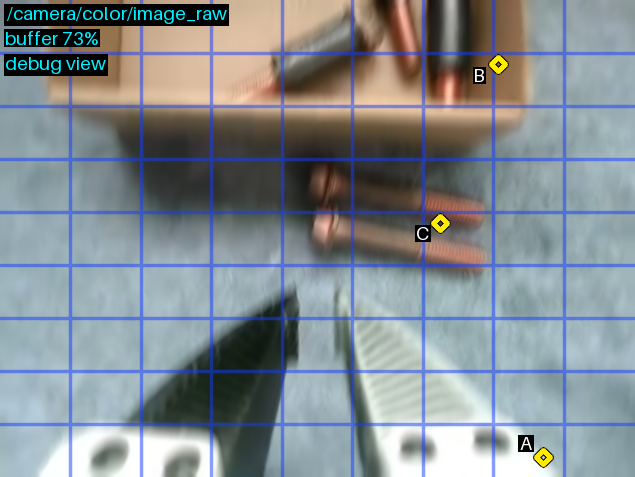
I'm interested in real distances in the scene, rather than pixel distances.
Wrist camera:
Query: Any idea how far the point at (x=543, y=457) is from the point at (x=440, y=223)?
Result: about 0.111 m
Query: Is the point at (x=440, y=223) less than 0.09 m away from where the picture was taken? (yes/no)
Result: no
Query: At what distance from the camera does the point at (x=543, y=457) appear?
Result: about 0.194 m
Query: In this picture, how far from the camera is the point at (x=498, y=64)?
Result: about 0.162 m
